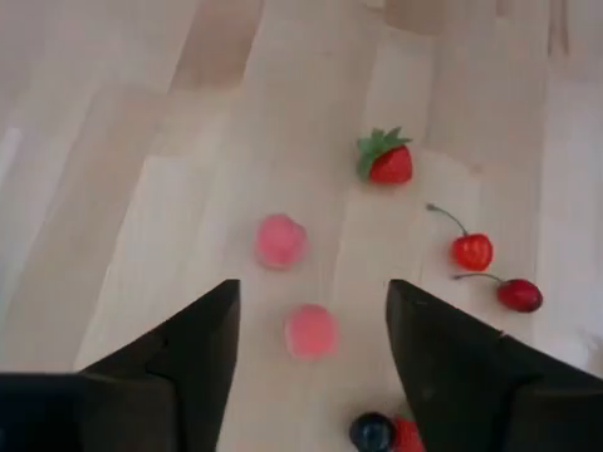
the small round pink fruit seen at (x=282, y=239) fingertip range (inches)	5.3
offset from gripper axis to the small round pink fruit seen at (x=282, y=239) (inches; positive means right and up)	(-0.1, -1.3)
